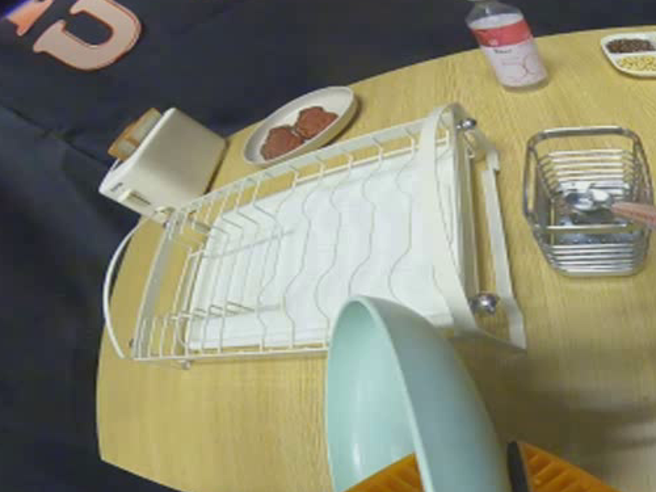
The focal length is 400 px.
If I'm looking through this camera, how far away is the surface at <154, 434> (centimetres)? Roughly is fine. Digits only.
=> 55
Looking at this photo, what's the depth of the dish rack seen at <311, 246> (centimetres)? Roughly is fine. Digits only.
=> 51
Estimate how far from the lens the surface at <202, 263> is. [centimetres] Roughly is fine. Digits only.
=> 65
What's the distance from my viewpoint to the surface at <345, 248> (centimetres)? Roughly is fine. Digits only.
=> 47
